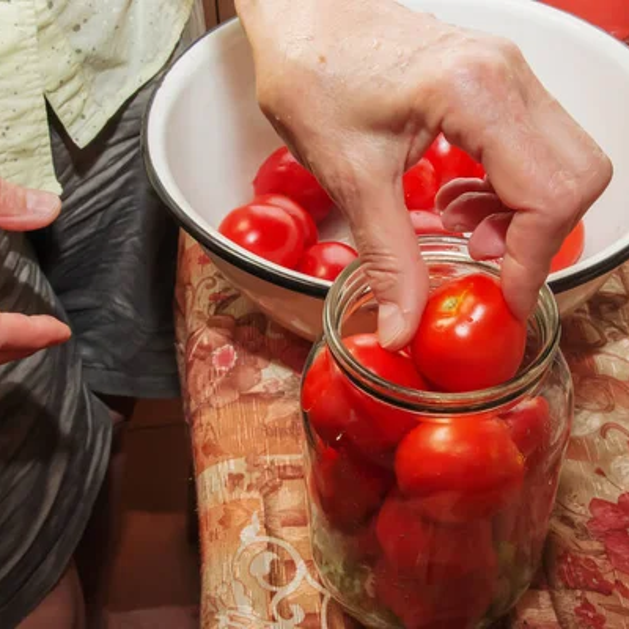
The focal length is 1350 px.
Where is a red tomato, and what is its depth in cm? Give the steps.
Pixel: (459, 467)
Edge pixels: (395, 470), (522, 466)
Apparent size = √((522 − 395)² + (470 − 466)²) = 127 px
Physical size ≈ 5.3 cm
Distance = focal length × physical size / apparent size = 1350 × 5.3 / 127 = 56.3 cm
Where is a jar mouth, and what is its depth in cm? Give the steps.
Pixel: (448, 268)
Edge pixels: (323, 318), (555, 353)
Apparent size = √((555 − 323)² + (353 − 318)²) = 235 px
Physical size ≈ 10.3 cm
Distance = focal length × physical size / apparent size = 1350 × 10.3 / 235 = 59.2 cm
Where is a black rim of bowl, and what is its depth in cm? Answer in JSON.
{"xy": [324, 286], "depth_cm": 65.2}
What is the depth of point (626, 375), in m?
0.77
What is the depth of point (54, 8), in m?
0.82
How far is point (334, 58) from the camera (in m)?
0.60
